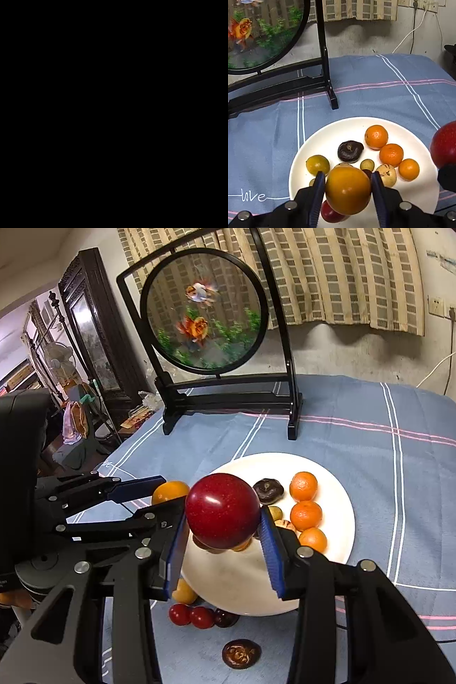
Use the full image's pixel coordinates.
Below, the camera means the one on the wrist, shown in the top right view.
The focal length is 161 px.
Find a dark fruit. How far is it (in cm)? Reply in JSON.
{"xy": [350, 150], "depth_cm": 28.7}
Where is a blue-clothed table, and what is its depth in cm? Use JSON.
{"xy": [248, 151], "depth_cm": 32.0}
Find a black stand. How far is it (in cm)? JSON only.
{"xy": [248, 17], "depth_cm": 22.7}
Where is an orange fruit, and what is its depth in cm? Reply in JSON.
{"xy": [348, 190], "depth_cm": 10.4}
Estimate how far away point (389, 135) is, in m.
0.318
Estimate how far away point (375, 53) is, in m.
1.039
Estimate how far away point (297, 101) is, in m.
0.428
